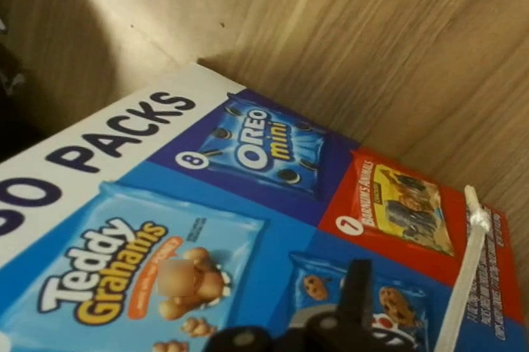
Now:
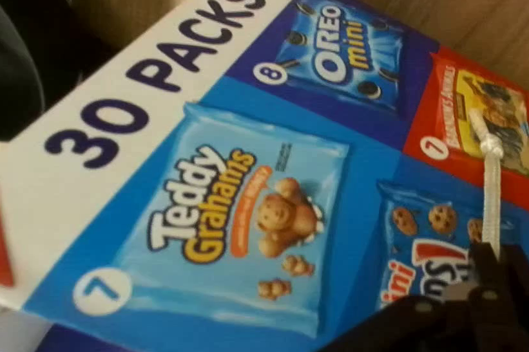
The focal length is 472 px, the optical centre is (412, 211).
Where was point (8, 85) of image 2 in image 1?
out of view
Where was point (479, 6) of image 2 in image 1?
[418, 126]
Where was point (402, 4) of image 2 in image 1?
[347, 120]
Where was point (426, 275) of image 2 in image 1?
out of view
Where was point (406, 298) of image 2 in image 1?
on the gripper
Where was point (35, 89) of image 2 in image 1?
out of view
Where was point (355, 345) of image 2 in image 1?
on the gripper
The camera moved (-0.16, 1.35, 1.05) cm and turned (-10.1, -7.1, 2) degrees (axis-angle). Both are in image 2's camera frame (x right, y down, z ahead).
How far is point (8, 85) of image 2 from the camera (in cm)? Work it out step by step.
In image 1: out of view, so can't triangulate
Depth by eye ≈ 37.3 cm
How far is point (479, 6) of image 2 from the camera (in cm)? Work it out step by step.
In image 1: (418, 126)
Lens distortion: small
With the camera's turn undone = (418, 126) rotated by (10.1, 7.1, -2) degrees = (474, 34)
Disparity in y = 34 - 6 = 28 px
Pixels from centre = 34 - 211 = -177 px
Depth = (focal length * move down - pixels from centre * move ahead) / disparity = (472 * 1.35 - (-177) * 1.05) / 28 = (637.2 - (-185.85)) / 28 = 823.05 / 28 = 29.4 cm
